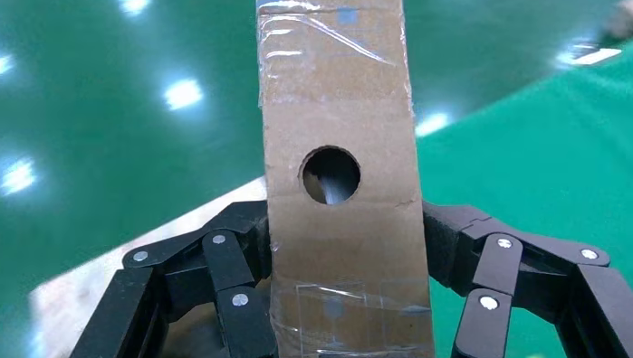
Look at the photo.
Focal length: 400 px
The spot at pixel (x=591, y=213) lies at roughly 60.6 centimeters from the camera.
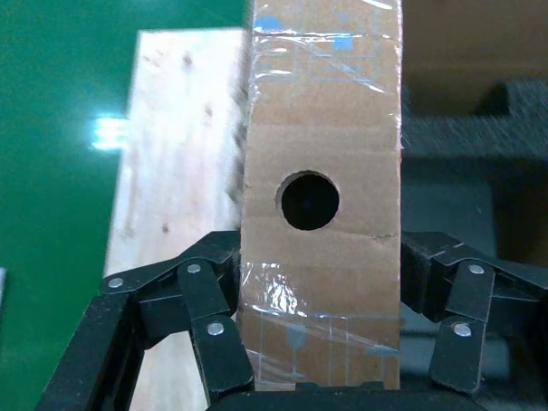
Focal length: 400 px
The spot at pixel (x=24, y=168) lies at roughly 47.8 centimeters from the camera.
